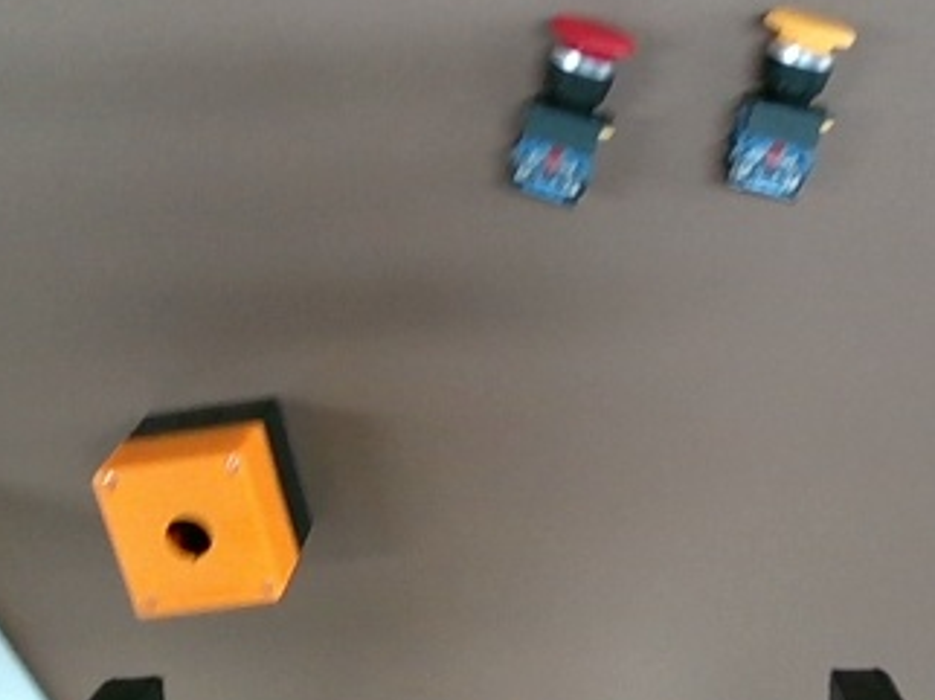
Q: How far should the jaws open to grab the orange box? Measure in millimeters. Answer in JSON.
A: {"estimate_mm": 90}
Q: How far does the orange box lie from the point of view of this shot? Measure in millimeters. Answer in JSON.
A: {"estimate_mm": 511}
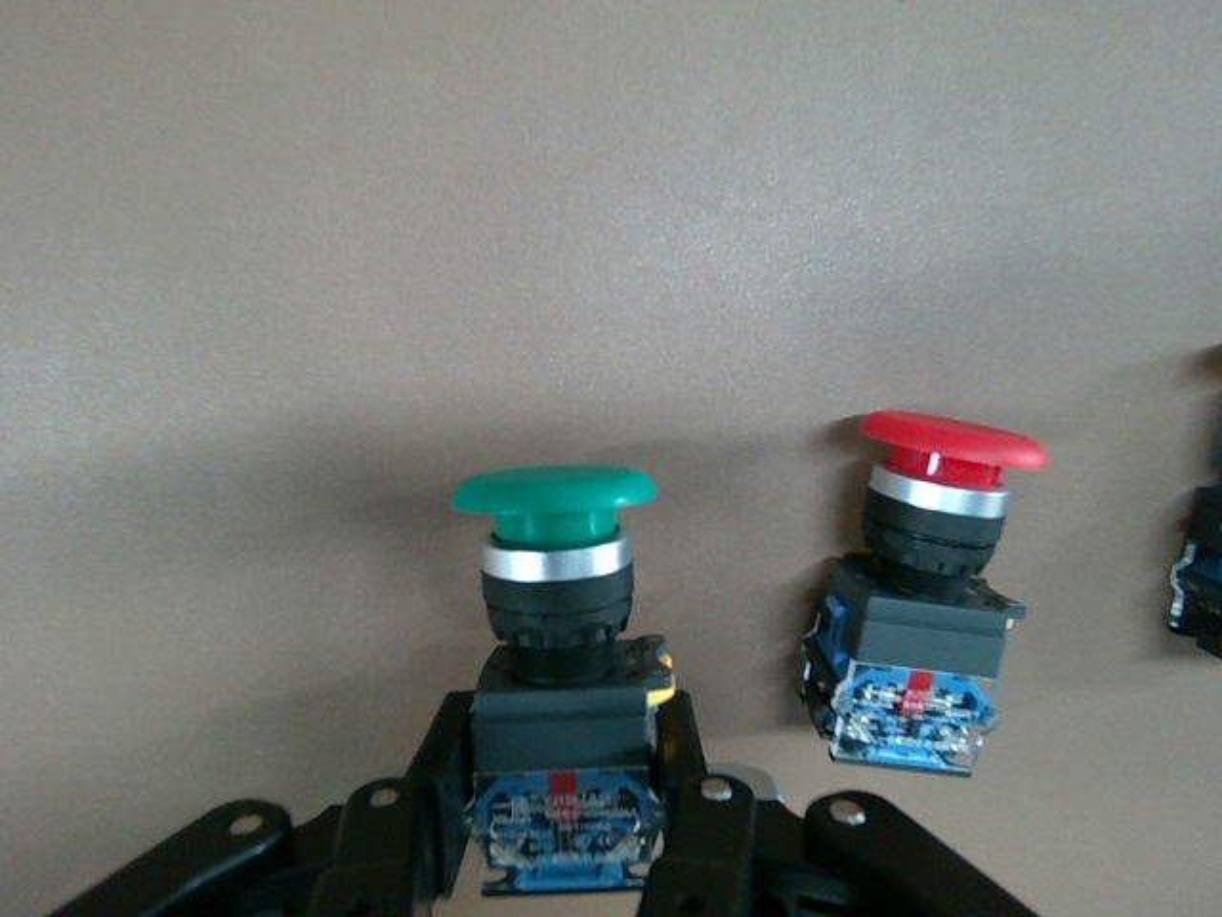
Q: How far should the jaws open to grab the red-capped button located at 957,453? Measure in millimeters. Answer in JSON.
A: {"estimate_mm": 14}
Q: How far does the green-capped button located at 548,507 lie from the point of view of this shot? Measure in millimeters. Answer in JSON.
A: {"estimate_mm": 135}
